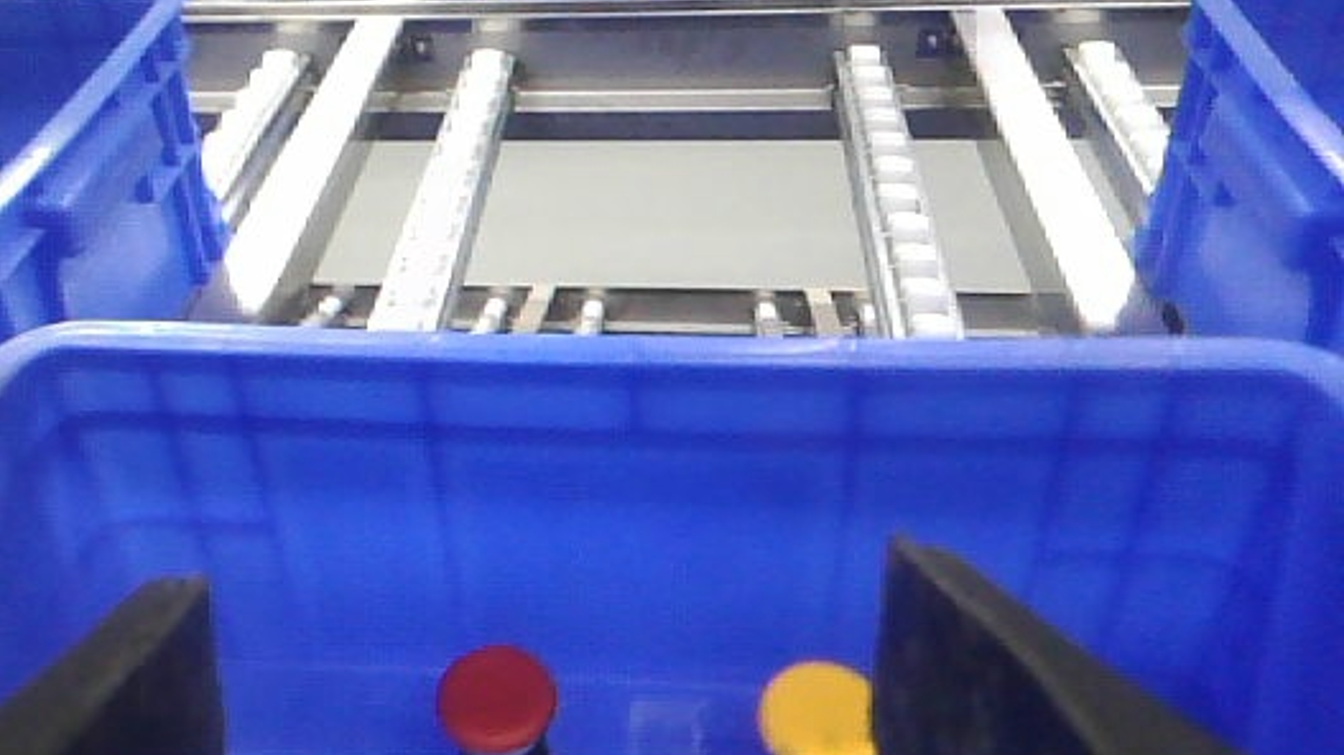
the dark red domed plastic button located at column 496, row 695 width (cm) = 3.7
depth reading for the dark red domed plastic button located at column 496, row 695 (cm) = 40.1
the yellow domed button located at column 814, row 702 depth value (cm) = 38.6
